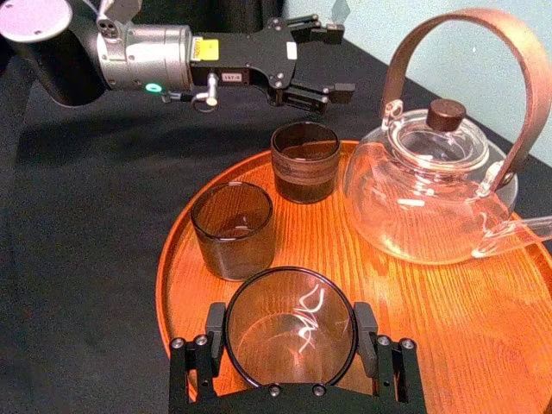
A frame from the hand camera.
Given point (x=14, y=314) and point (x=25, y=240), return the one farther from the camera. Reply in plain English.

Measured from the camera, the farther of point (x=14, y=314) and point (x=25, y=240) is point (x=25, y=240).

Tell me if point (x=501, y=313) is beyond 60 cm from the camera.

Nope

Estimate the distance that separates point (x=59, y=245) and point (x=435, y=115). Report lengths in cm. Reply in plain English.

From point (x=59, y=245) to point (x=435, y=115) it is 36.5 cm.

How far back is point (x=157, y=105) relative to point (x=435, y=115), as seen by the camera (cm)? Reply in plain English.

The depth offset of point (x=157, y=105) relative to point (x=435, y=115) is 28.4 cm.

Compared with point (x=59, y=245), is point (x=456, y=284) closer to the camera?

Yep

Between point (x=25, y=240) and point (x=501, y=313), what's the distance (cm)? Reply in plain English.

The segment joining point (x=25, y=240) and point (x=501, y=313) has a length of 44.6 cm.

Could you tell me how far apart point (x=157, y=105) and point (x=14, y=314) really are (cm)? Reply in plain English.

The vector from point (x=157, y=105) to point (x=14, y=314) has a length of 36.1 cm.

